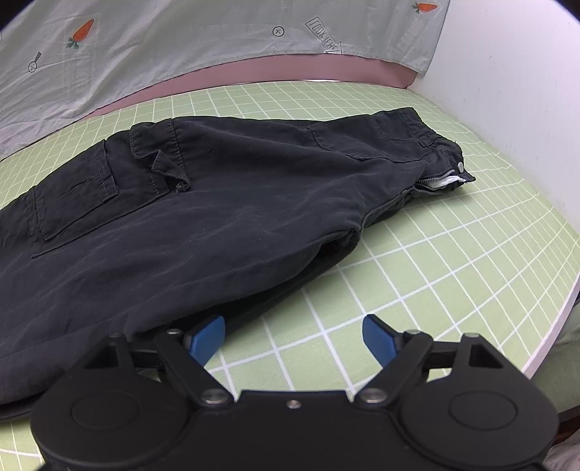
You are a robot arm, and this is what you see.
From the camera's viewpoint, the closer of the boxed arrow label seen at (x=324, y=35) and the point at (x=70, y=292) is the point at (x=70, y=292).
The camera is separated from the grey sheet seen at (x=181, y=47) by 41 centimetres.
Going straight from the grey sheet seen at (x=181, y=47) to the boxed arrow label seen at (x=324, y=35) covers 34 centimetres.
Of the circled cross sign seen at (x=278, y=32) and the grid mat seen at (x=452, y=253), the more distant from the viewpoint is the circled cross sign.
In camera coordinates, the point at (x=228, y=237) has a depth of 18 centimetres.
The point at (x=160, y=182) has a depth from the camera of 23 centimetres.
